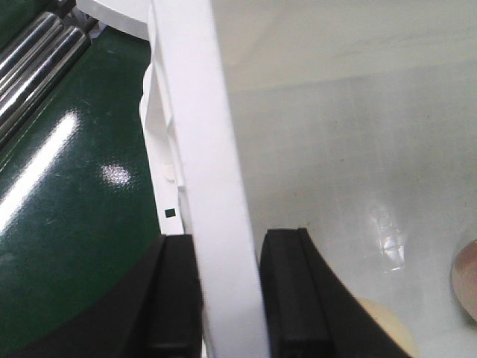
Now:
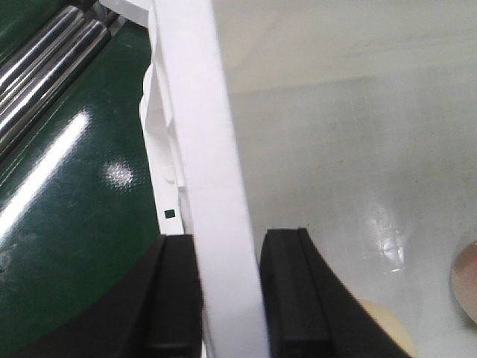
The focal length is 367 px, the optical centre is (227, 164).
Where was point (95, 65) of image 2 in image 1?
[73, 73]
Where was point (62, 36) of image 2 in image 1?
[39, 43]
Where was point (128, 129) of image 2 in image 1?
[109, 139]
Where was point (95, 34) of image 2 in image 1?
[74, 41]
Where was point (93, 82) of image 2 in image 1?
[72, 91]
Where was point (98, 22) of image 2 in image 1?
[75, 28]
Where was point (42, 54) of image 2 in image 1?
[18, 63]
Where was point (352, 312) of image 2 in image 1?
on the gripper
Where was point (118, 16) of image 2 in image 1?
[97, 21]
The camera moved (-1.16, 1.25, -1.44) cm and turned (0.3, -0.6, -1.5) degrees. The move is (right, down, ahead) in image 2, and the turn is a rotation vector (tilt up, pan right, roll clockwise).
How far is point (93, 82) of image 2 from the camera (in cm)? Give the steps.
Match in image 1: (72, 91)
Lens distortion: small
Corrected for the turn = (72, 91) rotated by (-0.3, 0.6, 1.5) degrees = (79, 89)
Parallax in x = 79 - 93 = -14 px
Pixels from centre = 79 - 227 = -148 px
Depth = (focal length · move right - pixels from centre · move ahead) / parallax = (367 · (-1.16) - (-148) · (-1.44)) / (-14) = (-425.72 - 213.12) / (-14) = -638.84 / (-14) = 45.6 cm
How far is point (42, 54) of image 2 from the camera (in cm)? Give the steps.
Match in image 1: (18, 63)
Lens distortion: small
Corrected for the turn = (18, 63) rotated by (-0.3, 0.6, 1.5) degrees = (26, 60)
Parallax in x = 26 - 42 = -16 px
Pixels from centre = 26 - 227 = -201 px
Depth = (focal length · move right - pixels from centre · move ahead) / parallax = (367 · (-1.16) - (-201) · (-1.44)) / (-16) = (-425.72 - 289.44) / (-16) = -715.16 / (-16) = 44.7 cm
